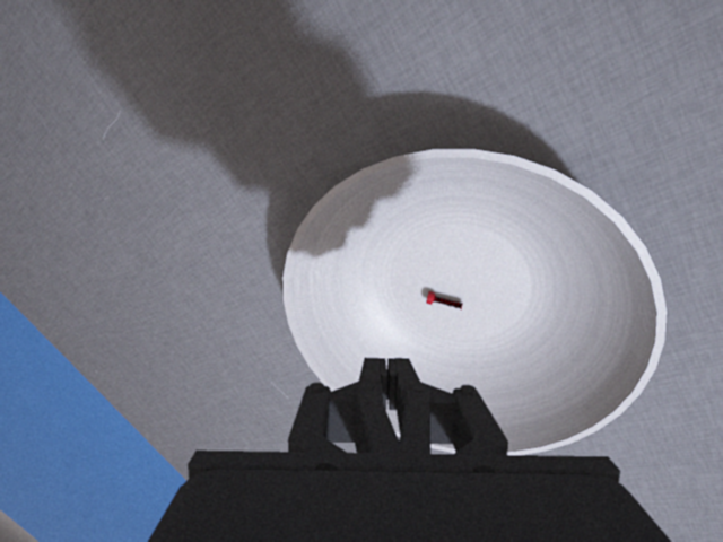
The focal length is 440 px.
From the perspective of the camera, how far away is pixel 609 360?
0.21 metres

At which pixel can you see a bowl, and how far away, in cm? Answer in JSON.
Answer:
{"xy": [513, 274], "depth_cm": 22.8}

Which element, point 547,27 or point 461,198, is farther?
point 461,198

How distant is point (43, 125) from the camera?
0.910 feet

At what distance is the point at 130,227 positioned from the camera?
300mm

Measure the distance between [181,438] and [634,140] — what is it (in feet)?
1.42

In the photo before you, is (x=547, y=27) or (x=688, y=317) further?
(x=688, y=317)

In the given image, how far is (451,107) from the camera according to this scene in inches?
7.87

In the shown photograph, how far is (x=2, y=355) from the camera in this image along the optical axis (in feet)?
7.01

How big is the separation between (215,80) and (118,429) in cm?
241.6

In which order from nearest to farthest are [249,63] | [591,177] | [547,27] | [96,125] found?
[547,27] < [591,177] < [249,63] < [96,125]

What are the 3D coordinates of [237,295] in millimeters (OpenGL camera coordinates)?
(-85, -17, -301)

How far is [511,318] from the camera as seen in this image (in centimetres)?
24.1

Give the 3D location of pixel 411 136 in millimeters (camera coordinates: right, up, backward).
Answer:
(24, 65, -212)

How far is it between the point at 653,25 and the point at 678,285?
0.12m

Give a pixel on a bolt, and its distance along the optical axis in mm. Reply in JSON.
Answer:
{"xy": [442, 300], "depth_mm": 242}

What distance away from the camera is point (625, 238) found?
164 millimetres

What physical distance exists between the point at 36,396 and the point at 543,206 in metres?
2.79

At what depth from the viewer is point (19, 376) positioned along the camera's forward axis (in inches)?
86.49
